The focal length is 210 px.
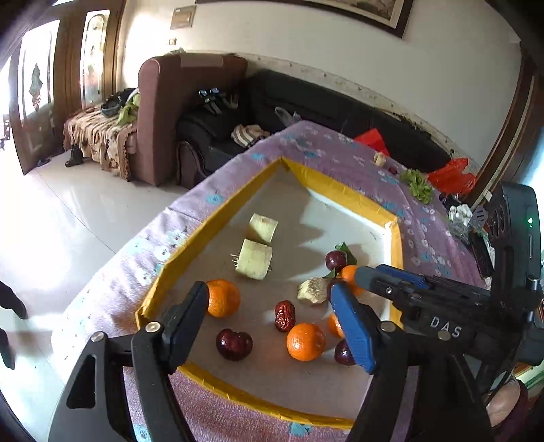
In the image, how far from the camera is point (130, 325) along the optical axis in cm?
14.0

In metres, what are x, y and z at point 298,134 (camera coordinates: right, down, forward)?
(0.078, -0.265, 0.543)

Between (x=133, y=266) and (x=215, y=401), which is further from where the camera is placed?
(x=133, y=266)

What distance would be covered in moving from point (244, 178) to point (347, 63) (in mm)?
1650

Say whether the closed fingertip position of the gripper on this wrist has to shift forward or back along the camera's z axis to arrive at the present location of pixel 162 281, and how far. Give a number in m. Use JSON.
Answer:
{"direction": "forward", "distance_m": 0.022}

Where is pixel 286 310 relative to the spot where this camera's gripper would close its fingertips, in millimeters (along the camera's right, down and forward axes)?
(15, 42, 56)

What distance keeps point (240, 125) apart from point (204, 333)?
132.4 cm

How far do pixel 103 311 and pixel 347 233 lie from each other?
0.332m

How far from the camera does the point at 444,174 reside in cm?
96.3

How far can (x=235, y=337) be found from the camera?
148 millimetres

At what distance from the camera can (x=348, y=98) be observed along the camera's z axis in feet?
4.160

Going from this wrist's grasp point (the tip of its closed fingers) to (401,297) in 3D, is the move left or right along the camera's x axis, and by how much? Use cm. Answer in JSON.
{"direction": "right", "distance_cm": 8.7}

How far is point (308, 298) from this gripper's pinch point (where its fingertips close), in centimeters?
9.0

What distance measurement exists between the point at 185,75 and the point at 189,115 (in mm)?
269

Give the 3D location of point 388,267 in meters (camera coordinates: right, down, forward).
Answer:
(0.113, 0.038, 0.176)

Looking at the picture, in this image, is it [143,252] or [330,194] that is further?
[330,194]

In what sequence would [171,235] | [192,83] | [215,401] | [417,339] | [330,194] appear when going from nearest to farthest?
[417,339] < [215,401] < [171,235] < [330,194] < [192,83]

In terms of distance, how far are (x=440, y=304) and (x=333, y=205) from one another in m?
0.278

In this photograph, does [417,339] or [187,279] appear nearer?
[417,339]

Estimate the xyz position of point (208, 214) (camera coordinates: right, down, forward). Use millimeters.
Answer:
(-78, -18, 255)

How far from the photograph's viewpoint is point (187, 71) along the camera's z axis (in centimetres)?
90.5

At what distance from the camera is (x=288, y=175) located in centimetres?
34.7

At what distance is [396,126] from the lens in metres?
1.214

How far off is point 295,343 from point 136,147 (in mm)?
1490

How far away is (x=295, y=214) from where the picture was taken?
306mm

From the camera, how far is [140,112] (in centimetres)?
93.4

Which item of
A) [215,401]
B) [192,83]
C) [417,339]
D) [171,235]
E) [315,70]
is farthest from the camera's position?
[315,70]
